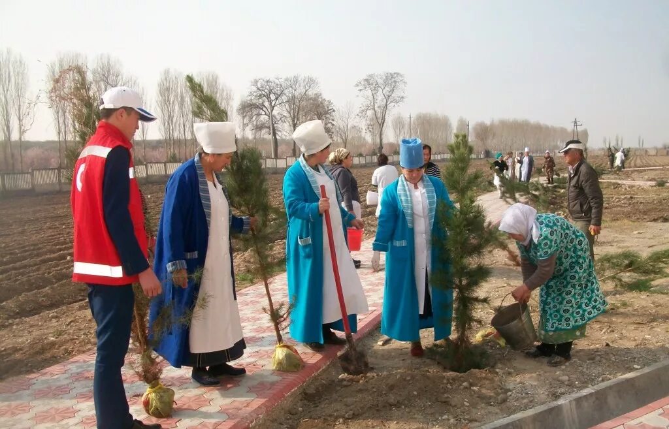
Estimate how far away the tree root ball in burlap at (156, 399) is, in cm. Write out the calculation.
Opposite edges: (158, 381), (158, 418)
Physical size ≈ 23.3 cm
Size in the image = 418 - 381 = 37 px
Focal length ≈ 590 px
Depth = focal length * physical size / size in the image = 590 * 23.3 / 37 = 371.5 cm
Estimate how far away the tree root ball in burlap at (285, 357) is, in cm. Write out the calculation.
Opposite edges: (271, 362), (303, 362)
Physical size ≈ 24.9 cm
Size in the image = 303 - 271 = 32 px
Depth = focal length * physical size / size in the image = 590 * 24.9 / 32 = 459.1 cm
